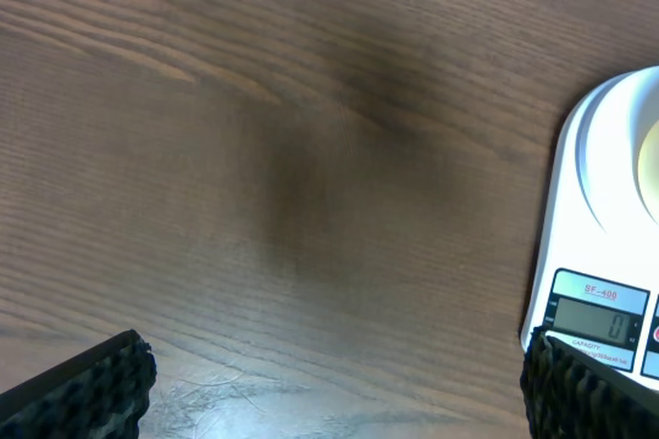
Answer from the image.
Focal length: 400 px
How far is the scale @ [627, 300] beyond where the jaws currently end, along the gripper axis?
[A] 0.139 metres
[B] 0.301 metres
[A] 0.139 metres
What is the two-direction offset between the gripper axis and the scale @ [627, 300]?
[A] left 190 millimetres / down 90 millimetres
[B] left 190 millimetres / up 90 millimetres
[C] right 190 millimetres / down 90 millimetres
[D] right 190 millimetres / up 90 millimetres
[C] right 190 millimetres / down 90 millimetres
